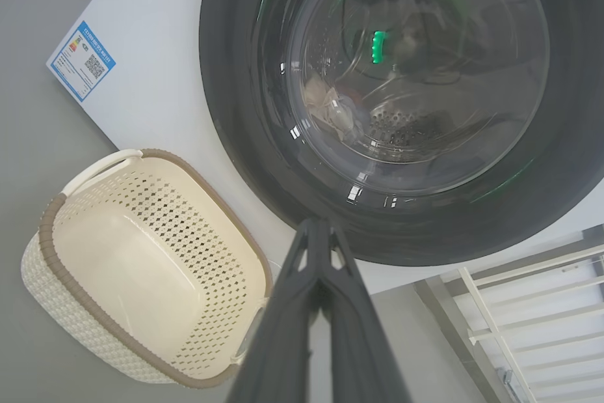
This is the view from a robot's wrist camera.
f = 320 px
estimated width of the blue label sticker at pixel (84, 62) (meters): 0.072
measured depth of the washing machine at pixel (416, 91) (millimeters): 395
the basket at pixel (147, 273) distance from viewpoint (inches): 19.9
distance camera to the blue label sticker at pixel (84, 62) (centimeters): 44.9
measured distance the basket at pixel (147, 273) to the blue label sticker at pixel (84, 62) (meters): 0.335
